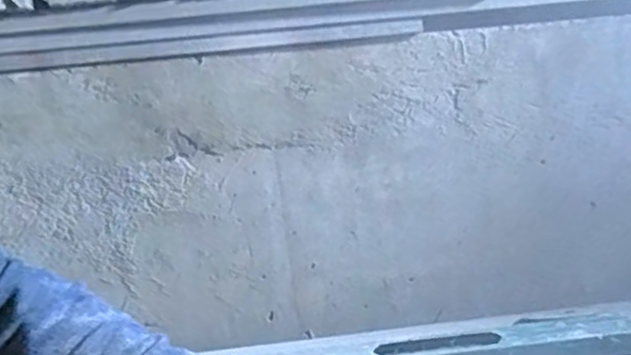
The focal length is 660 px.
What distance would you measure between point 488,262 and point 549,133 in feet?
0.559

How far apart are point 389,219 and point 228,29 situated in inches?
10.95

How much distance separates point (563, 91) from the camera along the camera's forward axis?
2.537 ft

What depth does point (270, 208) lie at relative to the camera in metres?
0.770

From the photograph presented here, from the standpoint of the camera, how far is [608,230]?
76.6 centimetres

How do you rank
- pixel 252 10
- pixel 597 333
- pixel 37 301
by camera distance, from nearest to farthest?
pixel 37 301 < pixel 597 333 < pixel 252 10

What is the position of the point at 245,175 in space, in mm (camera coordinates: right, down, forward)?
(-79, -2, 768)

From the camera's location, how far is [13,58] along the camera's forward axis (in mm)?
745

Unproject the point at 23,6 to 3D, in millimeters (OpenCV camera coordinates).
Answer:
(-294, -173, 713)

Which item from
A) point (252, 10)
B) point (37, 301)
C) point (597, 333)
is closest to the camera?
point (37, 301)

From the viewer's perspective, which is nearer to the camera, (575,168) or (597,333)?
(597,333)

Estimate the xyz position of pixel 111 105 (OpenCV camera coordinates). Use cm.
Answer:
(-22.2, -7.8, 75.6)

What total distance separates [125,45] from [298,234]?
0.915ft

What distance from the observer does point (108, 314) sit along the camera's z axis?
35.3cm

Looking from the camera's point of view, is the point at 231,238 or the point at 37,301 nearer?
the point at 37,301

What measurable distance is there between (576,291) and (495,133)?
0.688 ft

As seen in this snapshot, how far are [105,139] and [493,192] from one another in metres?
0.445

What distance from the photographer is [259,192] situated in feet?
2.522

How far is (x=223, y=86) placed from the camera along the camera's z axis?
0.759 m

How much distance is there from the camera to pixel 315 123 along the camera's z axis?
767 mm

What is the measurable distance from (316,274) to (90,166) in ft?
0.913

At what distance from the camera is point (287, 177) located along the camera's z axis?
2.527 feet

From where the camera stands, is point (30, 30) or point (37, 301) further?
point (30, 30)
